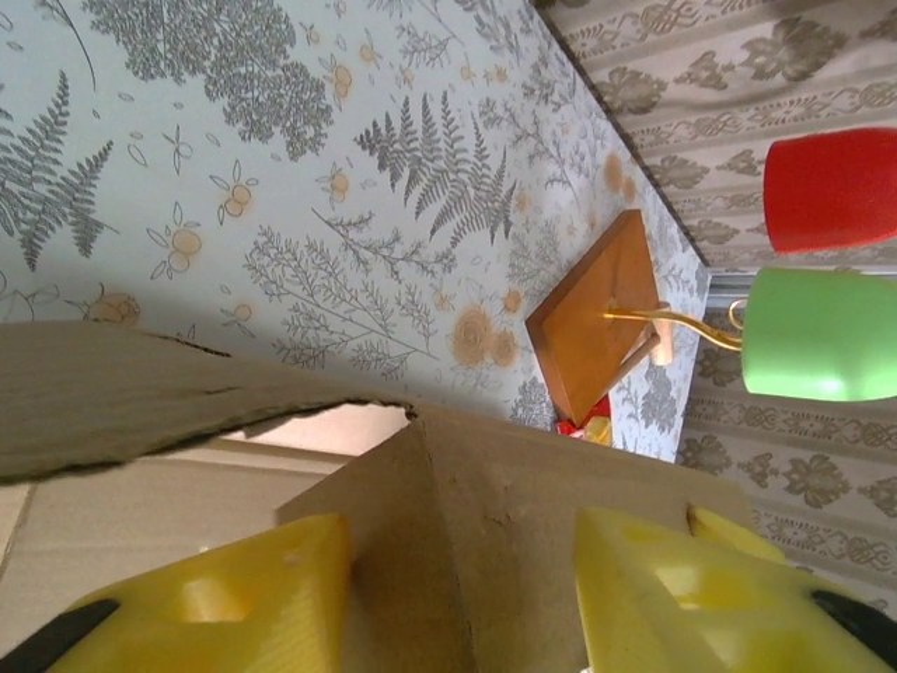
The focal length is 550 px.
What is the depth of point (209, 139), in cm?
25.7
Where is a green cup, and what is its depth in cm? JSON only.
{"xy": [820, 334], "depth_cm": 31.1}
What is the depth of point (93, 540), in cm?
22.9
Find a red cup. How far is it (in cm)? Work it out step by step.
Pixel: (830, 189)
Endpoints: (826, 134), (837, 248)
Apparent span = sqrt((837 - 826)^2 + (248 - 134)^2) = 115 px
Real span ≈ 7.7 cm
Depth = focal length * real span / apparent span = 550 * 7.7 / 115 = 36.8 cm
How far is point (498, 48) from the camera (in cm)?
40.8
